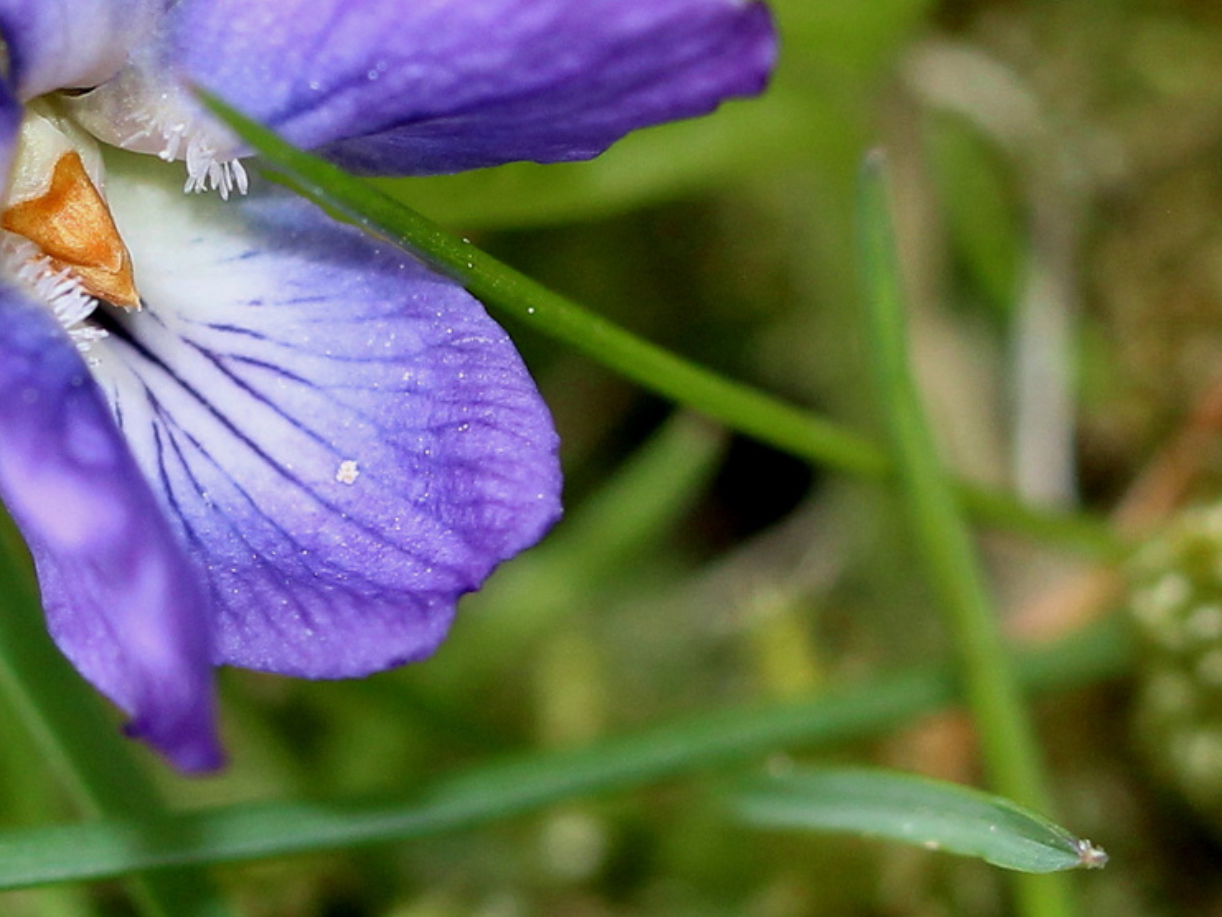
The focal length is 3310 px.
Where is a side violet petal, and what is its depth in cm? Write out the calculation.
Position in the image: (449, 37)
Edges: (89, 99), (767, 17)
Size in the image = sqrt((767 - 89)^2 + (99 - 17)^2) = 683 px
Actual size ≈ 1.1 cm
Distance from the camera = focal length * actual size / size in the image = 3310 * 1.1 / 683 = 5.3 cm
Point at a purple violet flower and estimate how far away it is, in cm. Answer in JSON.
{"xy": [60, 147], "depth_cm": 5.8}
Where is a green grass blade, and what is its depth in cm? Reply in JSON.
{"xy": [391, 813], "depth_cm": 6.1}
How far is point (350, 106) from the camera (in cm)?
5.4
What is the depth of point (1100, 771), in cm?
7.3
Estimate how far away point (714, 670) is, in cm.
8.0
